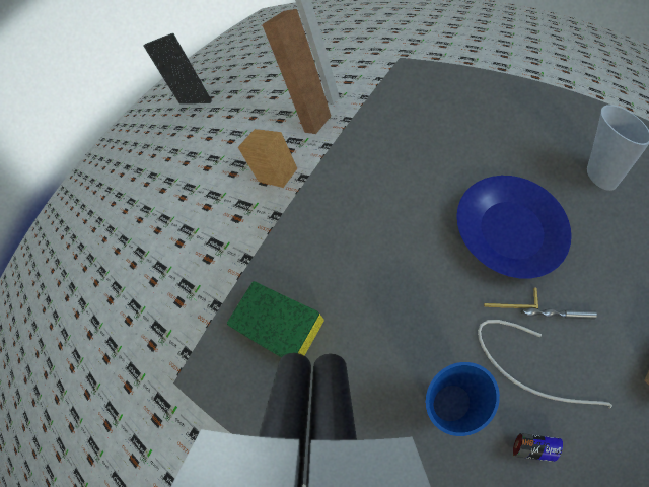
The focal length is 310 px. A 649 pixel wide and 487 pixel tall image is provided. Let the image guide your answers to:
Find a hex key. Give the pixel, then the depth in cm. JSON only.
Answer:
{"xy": [516, 305], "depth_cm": 31.7}

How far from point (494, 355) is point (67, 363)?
7.522 feet

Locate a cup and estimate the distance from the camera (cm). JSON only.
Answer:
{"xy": [462, 399], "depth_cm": 28.2}

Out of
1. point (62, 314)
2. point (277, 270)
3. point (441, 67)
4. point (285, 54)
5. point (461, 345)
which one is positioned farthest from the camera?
point (62, 314)

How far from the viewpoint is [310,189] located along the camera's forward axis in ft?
1.65

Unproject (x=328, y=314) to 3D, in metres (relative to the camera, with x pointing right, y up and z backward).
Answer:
(0.004, -0.088, -0.382)

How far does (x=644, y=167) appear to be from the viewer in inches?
13.69

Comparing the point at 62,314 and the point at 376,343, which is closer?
the point at 376,343

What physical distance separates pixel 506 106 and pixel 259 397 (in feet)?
2.15

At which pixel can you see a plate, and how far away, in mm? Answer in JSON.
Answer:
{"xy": [514, 226], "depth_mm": 370}

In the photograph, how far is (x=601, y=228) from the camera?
32.9cm

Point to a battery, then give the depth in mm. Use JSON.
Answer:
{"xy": [537, 447], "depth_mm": 212}

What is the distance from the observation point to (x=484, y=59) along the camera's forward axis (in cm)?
200.3

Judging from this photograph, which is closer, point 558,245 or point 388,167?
point 558,245

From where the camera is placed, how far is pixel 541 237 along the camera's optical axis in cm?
35.0

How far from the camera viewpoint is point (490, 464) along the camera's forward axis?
0.779ft

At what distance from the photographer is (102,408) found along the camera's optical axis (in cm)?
123.1

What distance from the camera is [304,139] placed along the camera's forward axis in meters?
1.90

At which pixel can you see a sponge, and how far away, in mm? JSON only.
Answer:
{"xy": [275, 321], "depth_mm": 363}

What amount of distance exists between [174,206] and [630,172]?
2.18m

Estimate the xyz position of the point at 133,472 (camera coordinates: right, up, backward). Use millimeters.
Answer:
(-916, -1096, -1013)

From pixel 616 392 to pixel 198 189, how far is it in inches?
84.05
